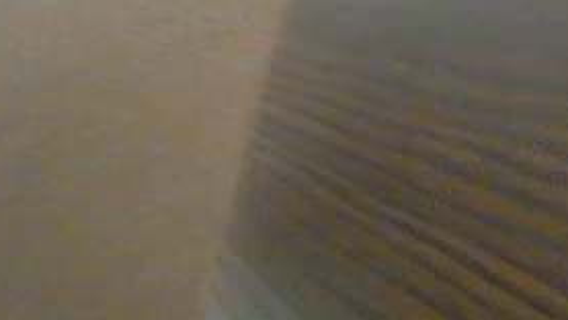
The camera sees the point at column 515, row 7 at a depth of 15.9 centimeters.
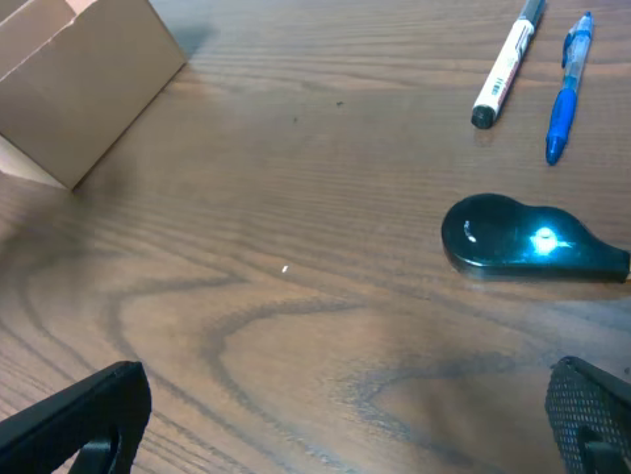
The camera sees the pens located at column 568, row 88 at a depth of 25.4 centimeters.
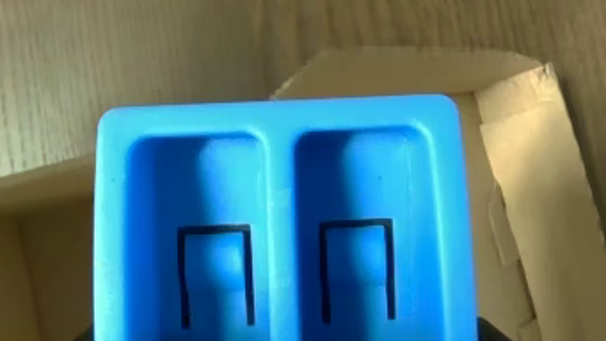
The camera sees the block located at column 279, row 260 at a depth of 7.5 centimeters.
